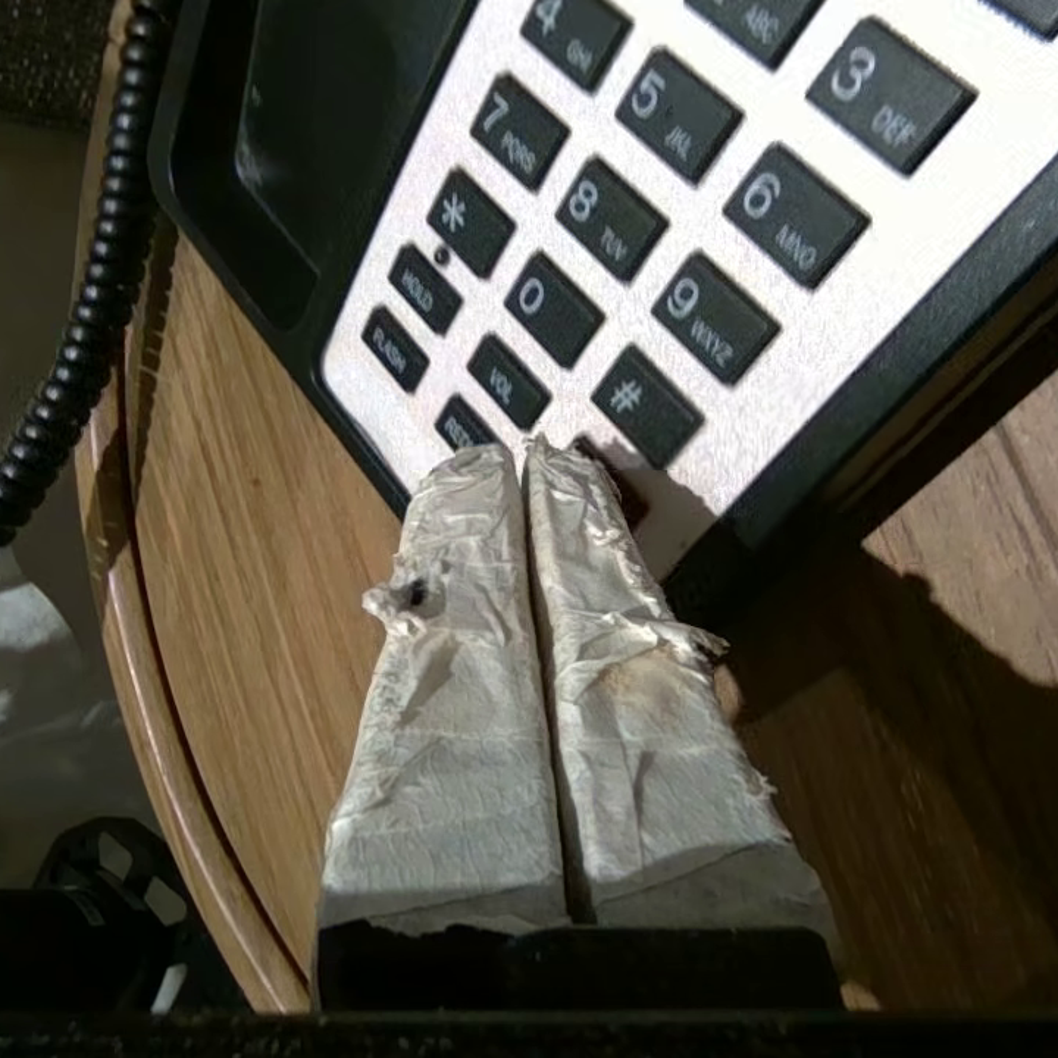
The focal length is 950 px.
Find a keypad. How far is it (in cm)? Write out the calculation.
Location: (885, 93)
Endpoints: (837, 54), (941, 135)
Span in pixels = sqrt((941 - 837)^2 + (135 - 54)^2) = 132 px
Actual span: about 1.4 cm
Depth = focal length * actual span / span in pixels = 950 * 1.4 / 132 = 10.1 cm
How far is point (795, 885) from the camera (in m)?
0.07
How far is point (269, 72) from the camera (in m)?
0.18
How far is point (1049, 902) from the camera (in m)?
0.13
